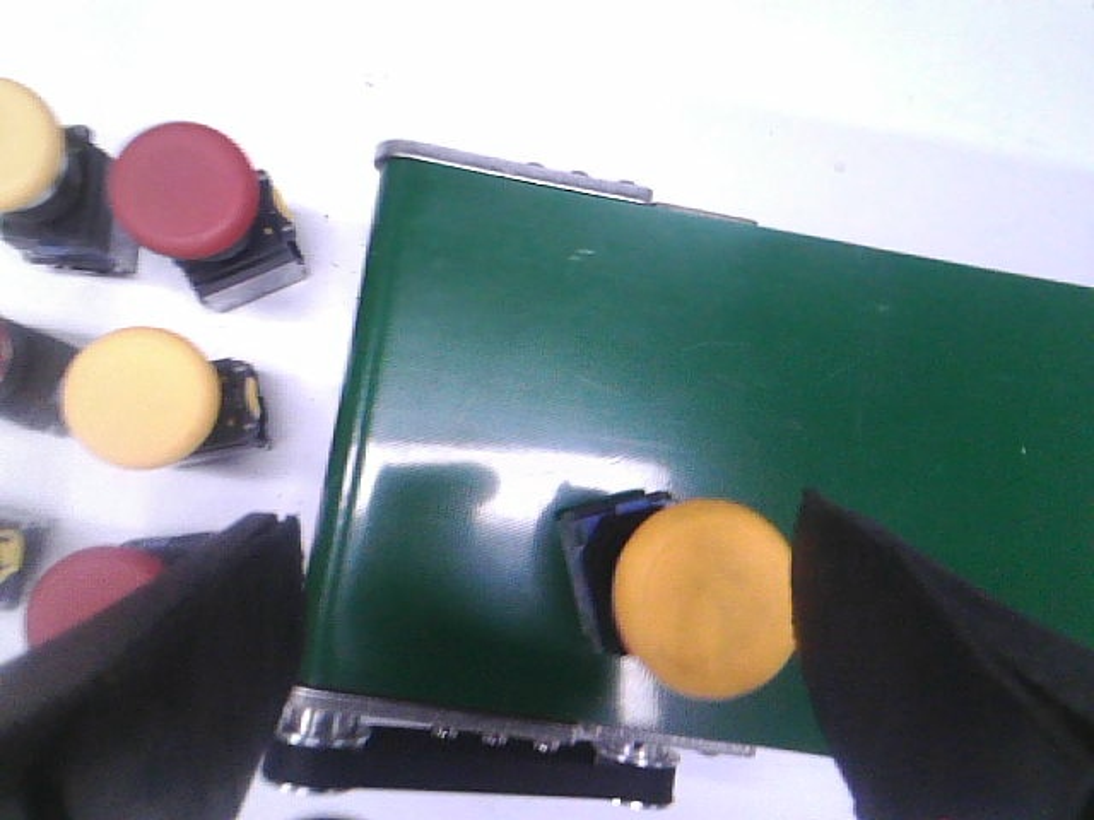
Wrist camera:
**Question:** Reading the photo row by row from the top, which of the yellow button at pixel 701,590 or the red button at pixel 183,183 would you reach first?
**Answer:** the red button

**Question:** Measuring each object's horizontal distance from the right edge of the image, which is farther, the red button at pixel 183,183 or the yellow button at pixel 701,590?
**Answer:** the red button

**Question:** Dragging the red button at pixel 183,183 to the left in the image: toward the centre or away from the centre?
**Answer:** away from the centre

